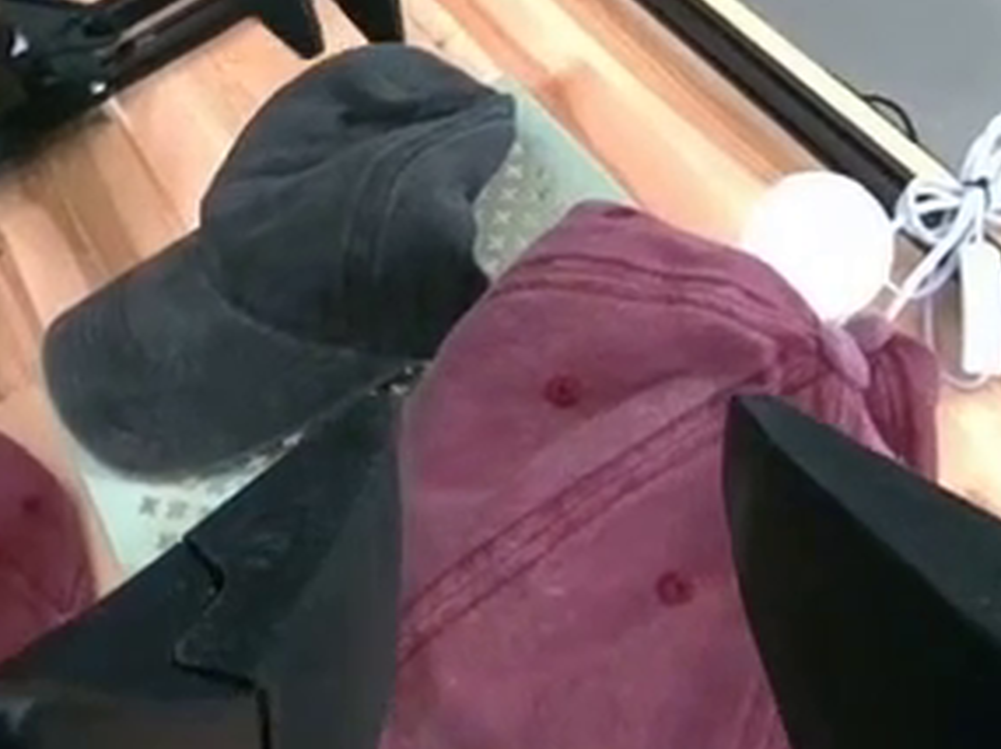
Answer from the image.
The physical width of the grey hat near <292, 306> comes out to 0.098 meters.
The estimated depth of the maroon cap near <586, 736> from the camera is 0.250 meters.
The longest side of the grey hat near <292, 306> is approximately 0.199 meters.
